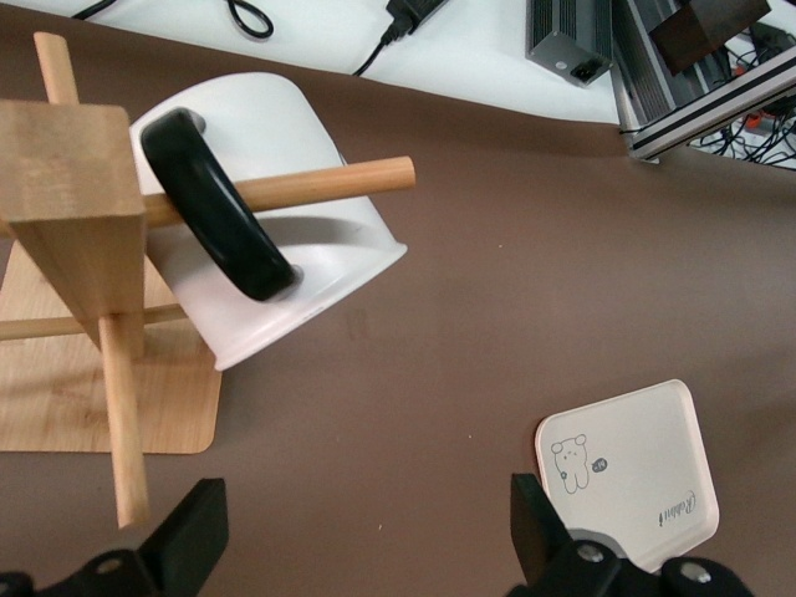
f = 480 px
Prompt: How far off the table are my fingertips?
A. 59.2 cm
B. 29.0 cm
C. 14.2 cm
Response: B

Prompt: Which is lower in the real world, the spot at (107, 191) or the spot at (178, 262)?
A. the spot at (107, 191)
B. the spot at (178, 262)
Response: B

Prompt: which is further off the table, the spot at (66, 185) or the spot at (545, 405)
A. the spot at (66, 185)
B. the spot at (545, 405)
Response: A

